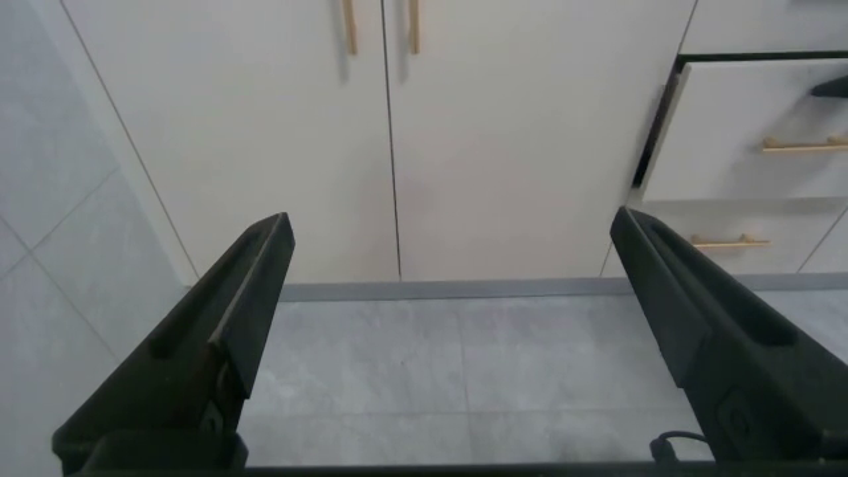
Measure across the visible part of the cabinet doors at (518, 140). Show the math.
Real size: about 39.5 cm
Edge pixels: (392, 140), (644, 140)
Apparent size = 644 - 392 = 252 px
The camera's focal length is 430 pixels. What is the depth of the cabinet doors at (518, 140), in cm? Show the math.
Distance from the camera = focal length * real size / apparent size = 430 * 39.5 / 252 = 67.4 cm
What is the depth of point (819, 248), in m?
0.843
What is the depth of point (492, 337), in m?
0.896
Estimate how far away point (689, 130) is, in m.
0.656
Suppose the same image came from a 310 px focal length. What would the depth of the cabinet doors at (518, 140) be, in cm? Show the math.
Distance from the camera = focal length * real size / apparent size = 310 * 39.5 / 252 = 48.6 cm
